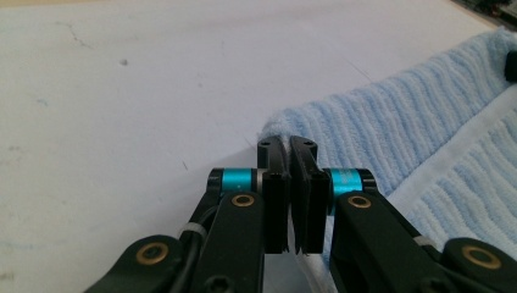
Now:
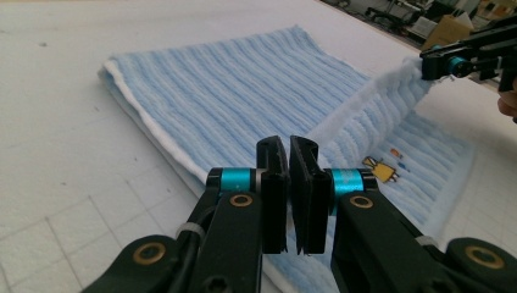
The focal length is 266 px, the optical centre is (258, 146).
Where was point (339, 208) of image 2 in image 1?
on the gripper
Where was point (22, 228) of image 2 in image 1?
out of view
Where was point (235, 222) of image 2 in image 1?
on the gripper
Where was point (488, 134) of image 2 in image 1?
out of view
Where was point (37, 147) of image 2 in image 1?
[120, 229]
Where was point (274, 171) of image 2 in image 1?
on the gripper
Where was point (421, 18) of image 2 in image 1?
out of view
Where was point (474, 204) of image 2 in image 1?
out of view
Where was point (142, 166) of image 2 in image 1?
hidden
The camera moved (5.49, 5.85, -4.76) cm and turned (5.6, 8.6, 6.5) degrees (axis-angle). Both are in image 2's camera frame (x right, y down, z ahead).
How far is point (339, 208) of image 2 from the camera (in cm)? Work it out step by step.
Match in image 1: it moves with the camera, so can't triangulate
Depth by eye ≈ 7.2 cm
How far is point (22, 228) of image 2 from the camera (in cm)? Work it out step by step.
Match in image 1: out of view, so can't triangulate
Depth by eye ≈ 12.4 cm
